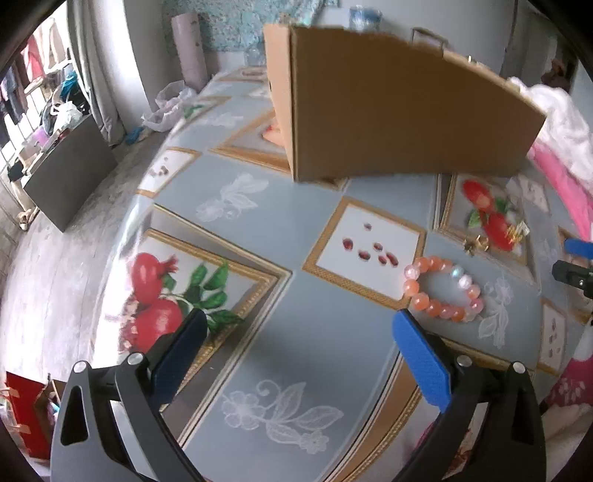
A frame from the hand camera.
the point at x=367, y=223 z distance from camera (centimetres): 15
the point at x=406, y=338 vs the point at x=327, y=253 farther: point at x=327, y=253
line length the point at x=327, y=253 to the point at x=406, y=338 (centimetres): 7
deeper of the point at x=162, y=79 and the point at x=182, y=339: point at x=162, y=79
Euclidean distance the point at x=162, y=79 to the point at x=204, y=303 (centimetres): 187
